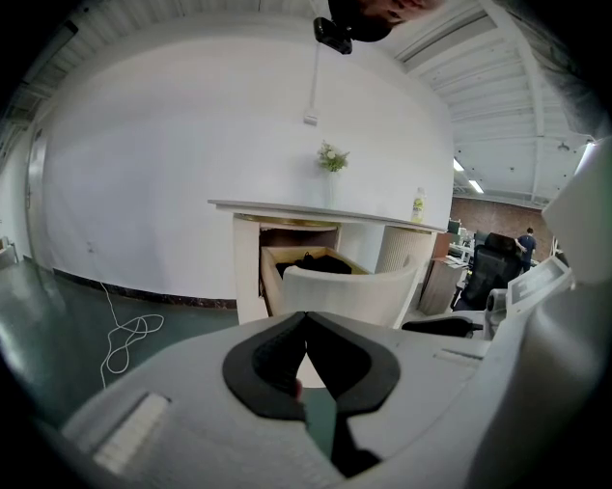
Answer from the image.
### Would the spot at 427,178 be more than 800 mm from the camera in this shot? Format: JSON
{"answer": true}

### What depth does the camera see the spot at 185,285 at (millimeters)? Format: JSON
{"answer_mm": 798}

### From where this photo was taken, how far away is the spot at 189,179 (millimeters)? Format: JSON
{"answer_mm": 645}

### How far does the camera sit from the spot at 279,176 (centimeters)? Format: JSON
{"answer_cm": 78.5}

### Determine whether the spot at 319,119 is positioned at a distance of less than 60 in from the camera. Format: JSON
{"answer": true}

